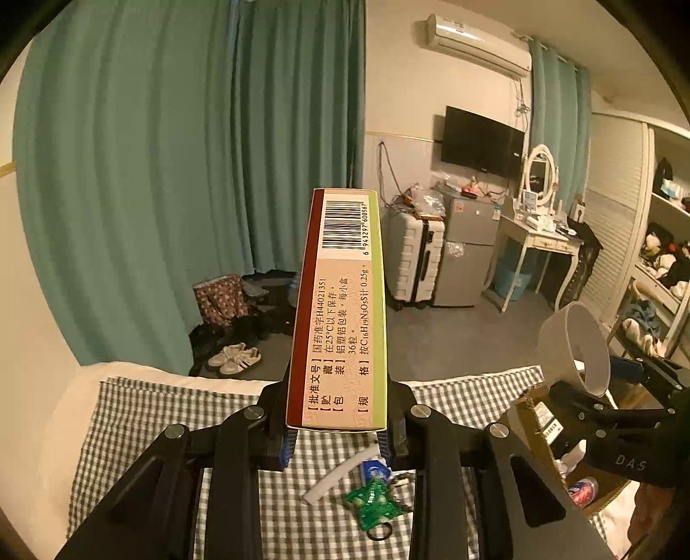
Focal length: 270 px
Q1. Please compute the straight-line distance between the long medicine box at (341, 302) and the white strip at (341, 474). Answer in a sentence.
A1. The long medicine box at (341, 302) and the white strip at (341, 474) sit about 0.40 m from each other.

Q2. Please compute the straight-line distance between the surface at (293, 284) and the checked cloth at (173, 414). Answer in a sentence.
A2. The surface at (293, 284) and the checked cloth at (173, 414) sit about 1.25 m from each other.

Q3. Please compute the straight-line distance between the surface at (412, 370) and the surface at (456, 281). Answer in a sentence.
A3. The surface at (412, 370) and the surface at (456, 281) sit about 0.73 m from each other.

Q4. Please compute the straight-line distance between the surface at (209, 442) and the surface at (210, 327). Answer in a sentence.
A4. The surface at (209, 442) and the surface at (210, 327) sit about 1.48 m from each other.

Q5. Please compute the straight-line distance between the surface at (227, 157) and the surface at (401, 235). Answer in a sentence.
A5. The surface at (227, 157) and the surface at (401, 235) sit about 1.27 m from each other.

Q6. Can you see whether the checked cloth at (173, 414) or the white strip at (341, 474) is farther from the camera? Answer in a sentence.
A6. Of the checked cloth at (173, 414) and the white strip at (341, 474), the one sitting further away is the checked cloth.

